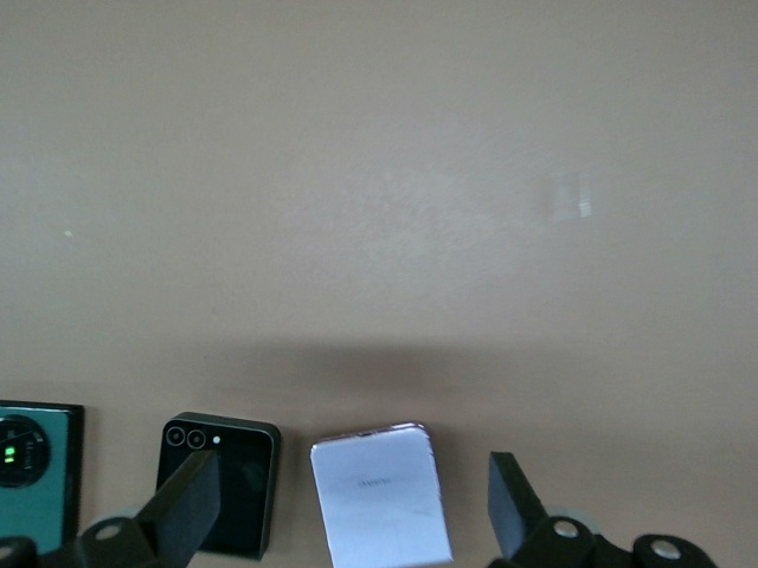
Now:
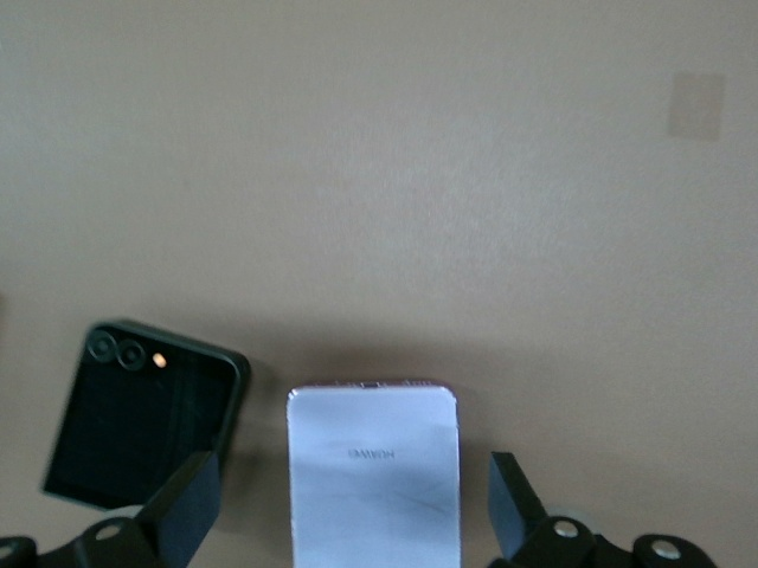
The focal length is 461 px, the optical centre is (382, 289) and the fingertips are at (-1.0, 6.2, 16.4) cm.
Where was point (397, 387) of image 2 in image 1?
[385, 432]
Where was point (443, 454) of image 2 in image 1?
[425, 475]
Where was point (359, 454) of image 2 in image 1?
[366, 484]
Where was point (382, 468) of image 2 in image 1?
[383, 491]
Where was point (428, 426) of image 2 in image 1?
[411, 457]
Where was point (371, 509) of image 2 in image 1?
[380, 521]
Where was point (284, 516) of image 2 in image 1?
[322, 534]
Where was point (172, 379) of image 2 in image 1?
[227, 450]
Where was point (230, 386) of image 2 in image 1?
[269, 449]
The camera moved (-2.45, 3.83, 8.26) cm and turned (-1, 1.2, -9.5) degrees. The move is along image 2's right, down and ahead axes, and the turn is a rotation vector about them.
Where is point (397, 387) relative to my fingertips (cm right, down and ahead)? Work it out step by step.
In image 1: (385, 432)
Lens distortion: small
With the camera's turn undone = (385, 432) rotated by (1, -1.2, 9.5) degrees = (353, 421)
Shift in x = 353 - 397 = -44 px
Pixels from centre = 353 - 382 = -29 px
Depth = (focal length * move right - pixels from centre * move ahead) / shift = (461 * (-2.45) - (-29) * 8.26) / (-44) = (-1129.45 - (-239.54)) / (-44) = -889.91 / (-44) = 20.2 cm
Right of the camera = (x - centre x) * depth / focal length = (397 - 382) * 20.2 / 461 = 0.7 cm
Down from the camera = (y - centre y) * depth / focal length = (387 - 289) * 20.2 / 461 = 4.3 cm
From the fingertips = (right, down, depth) - fingertips = (0.7, 4.3, 20.2) - (-1.0, 6.2, 16.4) = (1.7, -1.9, 3.8) cm
Between the fingers? no
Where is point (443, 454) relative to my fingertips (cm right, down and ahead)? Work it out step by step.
In image 1: (425, 475)
Lens distortion: small
With the camera's turn undone = (425, 475) rotated by (1, -1.2, 9.5) degrees = (385, 469)
Shift in x = 385 - 443 = -58 px
Pixels from centre = 385 - 382 = 3 px
Depth = (focal length * move right - pixels from centre * move ahead) / shift = (461 * (-2.45) - 3 * 8.26) / (-58) = (-1129.45 - 24.78) / (-58) = -1154.23 / (-58) = 19.9 cm
Right of the camera = (x - centre x) * depth / focal length = (443 - 382) * 19.9 / 461 = 2.6 cm
Down from the camera = (y - centre y) * depth / focal length = (454 - 289) * 19.9 / 461 = 7.1 cm
From the fingertips = (right, down, depth) - fingertips = (2.6, 7.1, 19.9) - (-1.0, 6.2, 16.4) = (3.6, 0.9, 3.5) cm
Between the fingers? no
